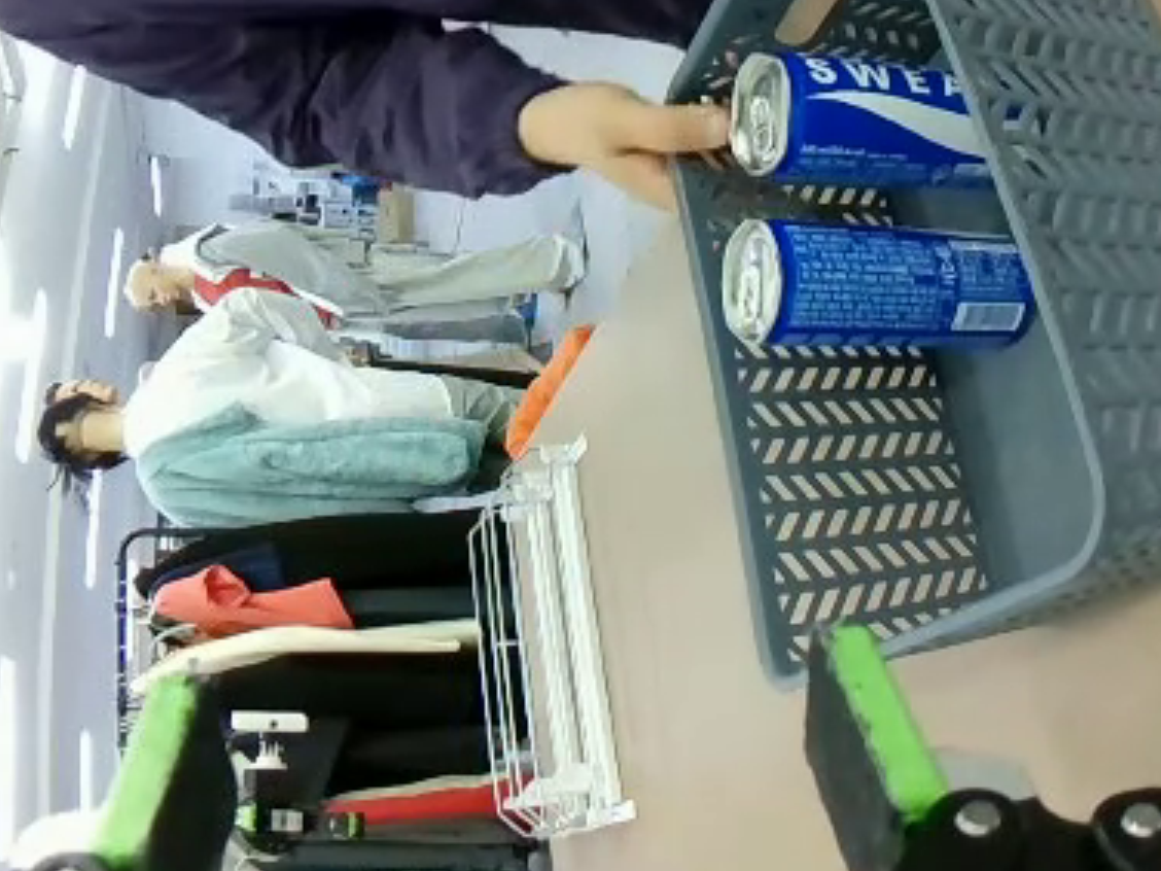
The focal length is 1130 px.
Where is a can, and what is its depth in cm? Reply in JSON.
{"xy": [798, 282], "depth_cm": 48.2}
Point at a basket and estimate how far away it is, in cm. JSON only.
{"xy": [934, 498], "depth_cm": 53.4}
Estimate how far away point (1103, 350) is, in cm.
33.0
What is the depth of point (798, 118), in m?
0.47
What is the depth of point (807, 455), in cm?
52.2
